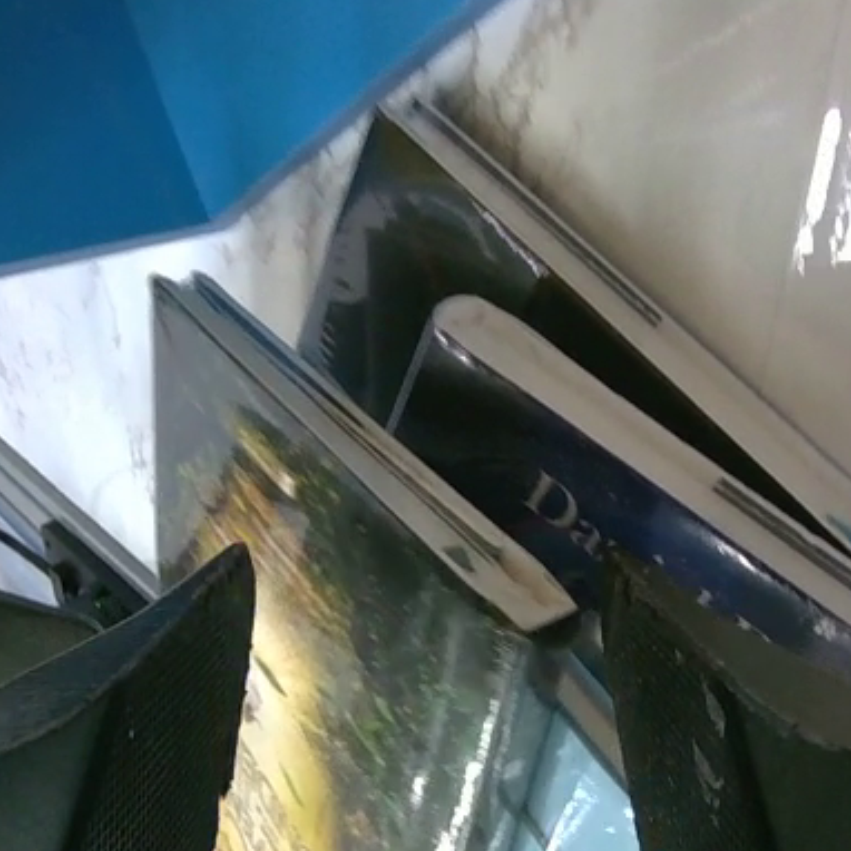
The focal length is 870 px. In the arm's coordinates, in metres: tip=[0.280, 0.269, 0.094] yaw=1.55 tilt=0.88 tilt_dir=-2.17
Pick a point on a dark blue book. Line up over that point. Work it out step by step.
Dark blue book: pixel (564, 466)
Where the gripper would land: (423, 562)
Offset right in the picture ≈ 0.001 m
Offset up in the picture ≈ 0.005 m
Picture right, in the arm's axes = (cos(yaw), sin(yaw)) = (cos(1.55), sin(1.55)) = (0.021, 1.000)
Picture up, in the arm's axes = (-sin(yaw), cos(yaw)) = (-1.000, 0.021)
Move = offset right * picture right + offset up * picture up = 0.001 * (0.021, 1.000) + 0.005 * (-1.000, 0.021) = (-0.005, 0.001) m
Target = tip + move = (0.280, 0.269) + (-0.005, 0.001) = (0.275, 0.270) m
Distance to move = sqrt((-0.005)^2 + 0.001^2) = 0.005 m
Lined up before moving (within 0.02 m)? 0.005 < 0.02, so yes
